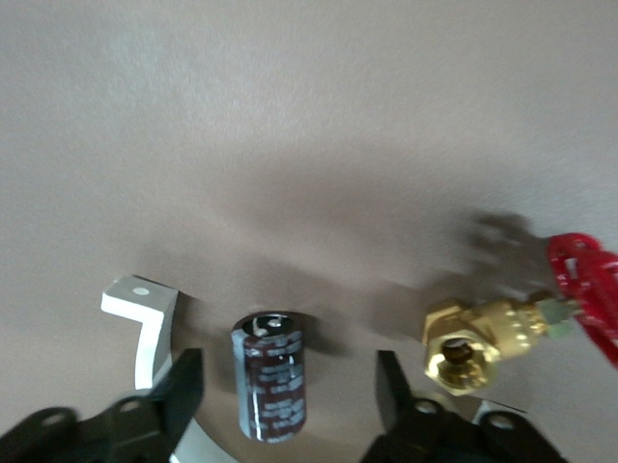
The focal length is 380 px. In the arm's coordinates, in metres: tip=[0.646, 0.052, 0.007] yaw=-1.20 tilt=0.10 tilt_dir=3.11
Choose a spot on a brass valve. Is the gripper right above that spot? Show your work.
Brass valve: pixel (469, 344)
Where the gripper would land: (288, 376)
Error right in the image ≈ 0.070 m
Error up in the image ≈ 0.025 m
Image right, in the arm's axes = (cos(yaw), sin(yaw)) = (cos(-1.20), sin(-1.20)) = (0.362, -0.932)
Image up, in the arm's axes = (-sin(yaw), cos(yaw)) = (0.932, 0.362)
Move = error right × image right + error up × image up = 0.070 × (0.362, -0.932) + 0.025 × (0.932, 0.362) = (0.049, -0.056) m
Target = tip + move = (0.646, 0.052) + (0.049, -0.056) = (0.695, -0.004) m
Length of the move = √(0.049² + (-0.056)²) = 0.074 m
Lined up (within 0.02 m)? 0.074 ≥ 0.02, so no
